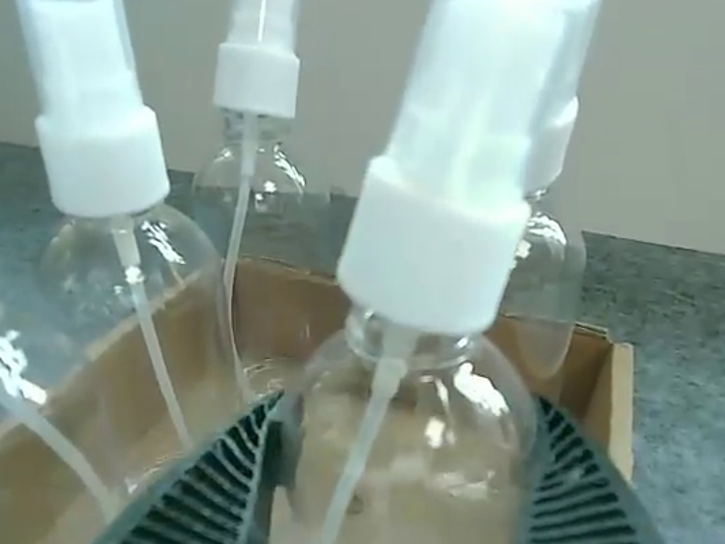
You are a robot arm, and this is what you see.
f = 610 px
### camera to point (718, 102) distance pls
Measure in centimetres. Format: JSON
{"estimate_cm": 29.8}

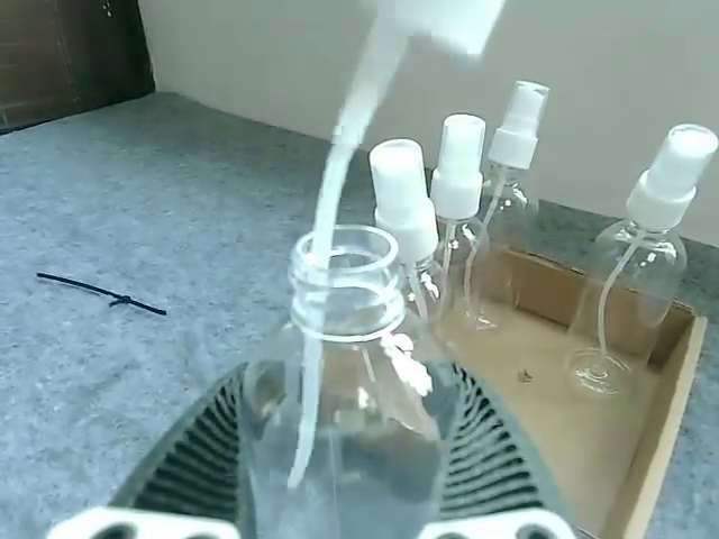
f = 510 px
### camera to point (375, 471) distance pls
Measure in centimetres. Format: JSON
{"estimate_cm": 9.7}

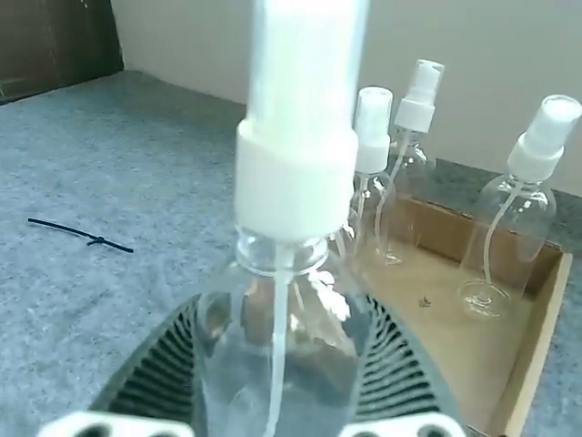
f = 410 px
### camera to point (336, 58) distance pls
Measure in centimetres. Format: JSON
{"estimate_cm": 7.2}

